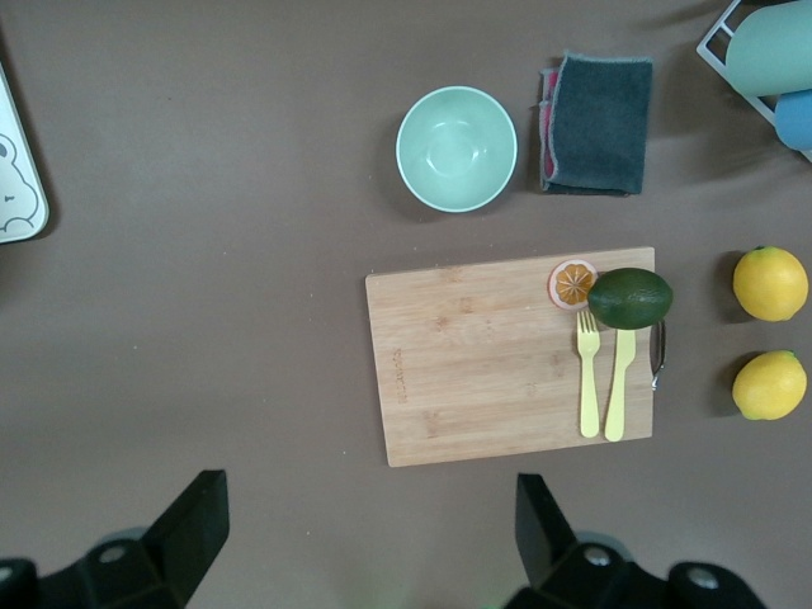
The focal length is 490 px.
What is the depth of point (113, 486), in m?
0.608
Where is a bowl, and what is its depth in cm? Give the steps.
Location: (454, 146)
Endpoints: (413, 192), (500, 105)
Size in pixels = sqrt((500 - 413)^2 + (192 - 105)^2) = 123 px
Physical size: about 11.8 cm
Distance from the camera = focal length * physical size / size in pixels = 490 * 11.8 / 123 = 47.0 cm
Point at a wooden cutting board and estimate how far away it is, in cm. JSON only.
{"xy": [477, 364], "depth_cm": 57.4}
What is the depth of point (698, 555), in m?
0.654
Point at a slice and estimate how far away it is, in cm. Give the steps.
Location: (574, 278)
Endpoints: (561, 308), (579, 259)
Size in pixels = sqrt((579 - 561)^2 + (308 - 259)^2) = 52 px
Physical size: about 5.8 cm
Distance from the camera = focal length * physical size / size in pixels = 490 * 5.8 / 52 = 54.7 cm
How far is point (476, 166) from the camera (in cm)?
51.9
